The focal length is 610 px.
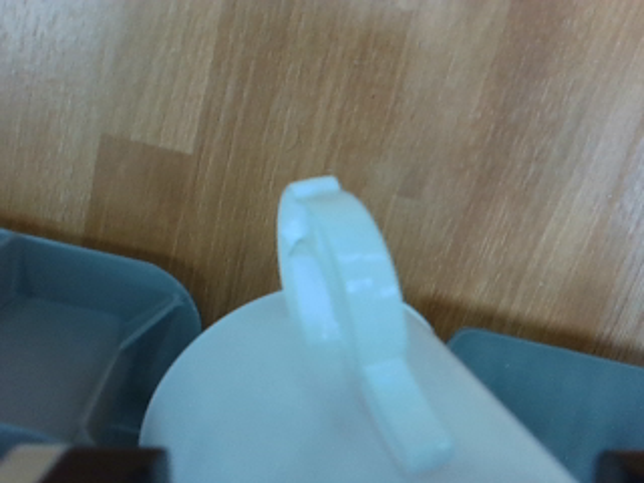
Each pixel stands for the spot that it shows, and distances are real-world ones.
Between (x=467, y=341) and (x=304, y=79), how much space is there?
0.094m

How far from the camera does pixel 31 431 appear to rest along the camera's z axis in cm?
10.5

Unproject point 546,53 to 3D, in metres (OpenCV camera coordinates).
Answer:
(0.065, -0.057, 0.188)

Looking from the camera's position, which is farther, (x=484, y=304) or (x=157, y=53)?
(x=484, y=304)

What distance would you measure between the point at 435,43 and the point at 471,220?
5.7cm

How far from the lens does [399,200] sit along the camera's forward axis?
199 mm

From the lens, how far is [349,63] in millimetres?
186

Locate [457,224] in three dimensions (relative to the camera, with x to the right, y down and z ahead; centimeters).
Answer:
(4.1, -0.5, 20.3)

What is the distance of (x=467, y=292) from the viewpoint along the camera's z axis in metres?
0.210

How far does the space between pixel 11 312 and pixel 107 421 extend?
0.042 meters

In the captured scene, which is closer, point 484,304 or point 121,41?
point 121,41

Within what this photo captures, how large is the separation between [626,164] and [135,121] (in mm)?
155

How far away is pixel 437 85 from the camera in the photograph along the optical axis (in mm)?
189

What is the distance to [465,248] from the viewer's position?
20.5cm

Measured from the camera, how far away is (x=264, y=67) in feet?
0.606

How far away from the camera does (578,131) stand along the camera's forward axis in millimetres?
196

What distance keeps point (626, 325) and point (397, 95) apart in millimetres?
115

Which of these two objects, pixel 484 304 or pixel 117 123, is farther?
pixel 484 304

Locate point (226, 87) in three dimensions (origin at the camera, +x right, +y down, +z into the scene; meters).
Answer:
(-0.032, -0.046, 0.186)

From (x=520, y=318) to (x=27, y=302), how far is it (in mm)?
158

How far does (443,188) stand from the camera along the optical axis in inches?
7.82
